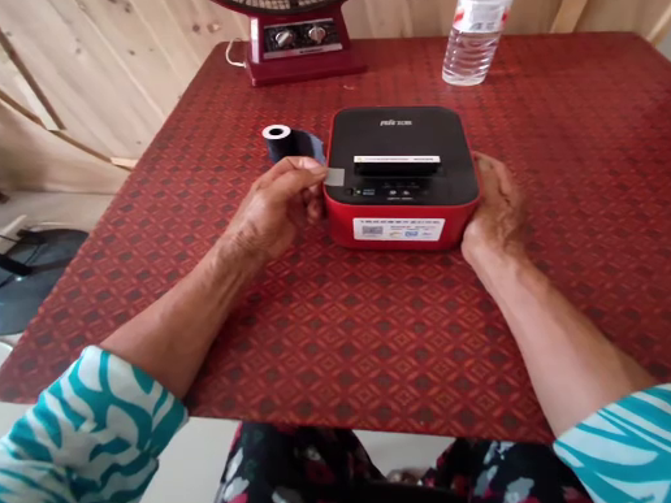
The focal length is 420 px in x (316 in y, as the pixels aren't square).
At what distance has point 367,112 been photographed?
37.5cm

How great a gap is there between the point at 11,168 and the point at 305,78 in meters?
1.393

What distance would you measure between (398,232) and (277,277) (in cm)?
12.3

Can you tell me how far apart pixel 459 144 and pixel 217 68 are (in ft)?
1.587

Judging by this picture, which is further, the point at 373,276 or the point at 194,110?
the point at 194,110

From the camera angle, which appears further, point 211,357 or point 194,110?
point 194,110

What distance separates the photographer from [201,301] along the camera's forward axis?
32.2 centimetres

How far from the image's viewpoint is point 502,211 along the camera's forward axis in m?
0.337

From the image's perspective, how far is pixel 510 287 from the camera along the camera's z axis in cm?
33.4

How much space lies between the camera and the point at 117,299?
39.2cm

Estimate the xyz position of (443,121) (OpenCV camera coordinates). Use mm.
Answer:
(101, -157, 361)

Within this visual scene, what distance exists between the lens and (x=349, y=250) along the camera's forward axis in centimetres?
40.5

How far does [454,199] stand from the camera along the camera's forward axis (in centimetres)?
32.2

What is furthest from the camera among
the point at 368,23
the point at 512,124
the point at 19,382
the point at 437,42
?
the point at 368,23

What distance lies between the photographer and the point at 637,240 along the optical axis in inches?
15.90

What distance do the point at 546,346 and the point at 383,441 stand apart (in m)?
1.035

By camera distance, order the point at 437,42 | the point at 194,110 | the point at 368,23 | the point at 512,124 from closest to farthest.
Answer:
1. the point at 512,124
2. the point at 194,110
3. the point at 437,42
4. the point at 368,23

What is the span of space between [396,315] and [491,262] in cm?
9.6

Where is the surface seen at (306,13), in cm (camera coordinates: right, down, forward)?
(-4.1, -44.9, 51.4)

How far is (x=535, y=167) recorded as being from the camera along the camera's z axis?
456mm

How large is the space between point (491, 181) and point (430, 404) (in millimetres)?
224

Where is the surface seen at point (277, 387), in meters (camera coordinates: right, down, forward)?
(-0.042, 0.126, 0.344)

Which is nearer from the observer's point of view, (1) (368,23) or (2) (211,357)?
(2) (211,357)
